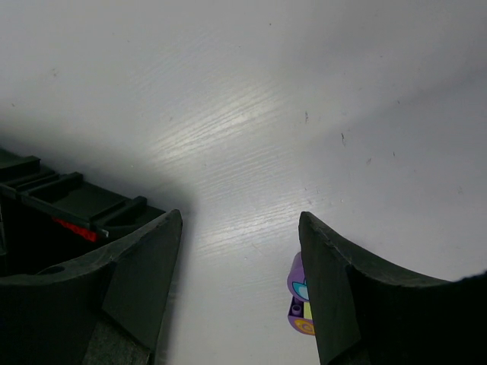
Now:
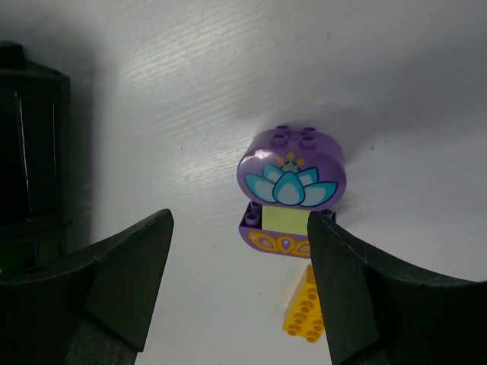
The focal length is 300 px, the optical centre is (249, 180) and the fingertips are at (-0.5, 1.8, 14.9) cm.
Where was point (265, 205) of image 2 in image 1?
[306, 302]
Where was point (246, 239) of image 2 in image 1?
[293, 325]
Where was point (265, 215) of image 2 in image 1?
[306, 309]
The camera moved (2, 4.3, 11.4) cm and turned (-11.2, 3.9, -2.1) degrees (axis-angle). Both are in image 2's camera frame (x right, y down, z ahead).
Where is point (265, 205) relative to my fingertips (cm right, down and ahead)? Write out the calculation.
Match in image 1: (306, 302)
Lens distortion: small
Corrected for the turn = (306, 302) rotated by (11.2, -3.9, 2.1) degrees = (279, 239)
Shift in y = 239 − 205 = 34 px
Pixels from centre = 239 − 180 = 59 px
Depth = (focal length × move down − pixels from centre × move ahead) ÷ shift = (300 × 4.3 − 59 × 11.4) ÷ 34 = (1290 − 672.6) ÷ 34 = 617.4 ÷ 34 = 18.2 cm
Right of the camera = (x − centre x) × depth ÷ focal length = (265 − 249) × 18.2 ÷ 300 = 1.0 cm
Down from the camera = (y − centre y) × depth ÷ focal length = (205 − 180) × 18.2 ÷ 300 = 1.5 cm
From the fingertips = (right, down, depth) − fingertips = (1.0, 1.5, 18.2) − (-0.5, 1.8, 14.9) = (1.5, -0.3, 3.3) cm
Would closing now pinch that exact spot? no
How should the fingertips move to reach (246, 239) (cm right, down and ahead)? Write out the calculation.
Match in image 1: (293, 325)
Lens distortion: small
Corrected for the turn = (293, 325) rotated by (11.2, -3.9, 2.1) degrees = (266, 258)
Shift in x = 266 − 246 = 20 px
Pixels from centre = 266 − 249 = 17 px
Depth = (focal length × move right − pixels from centre × move ahead) ÷ shift = (300 × 2 − 17 × 11.4) ÷ 20 = (600 − 193.8) ÷ 20 = 406.2 ÷ 20 = 20.3 cm
Right of the camera = (x − centre x) × depth ÷ focal length = (246 − 249) × 20.3 ÷ 300 = -0.2 cm
Down from the camera = (y − centre y) × depth ÷ focal length = (239 − 180) × 20.3 ÷ 300 = 4.0 cm
From the fingertips = (right, down, depth) − fingertips = (-0.2, 4.0, 20.3) − (-0.5, 1.8, 14.9) = (0.3, 2.2, 5.4) cm
Would closing now pinch that exact spot? no
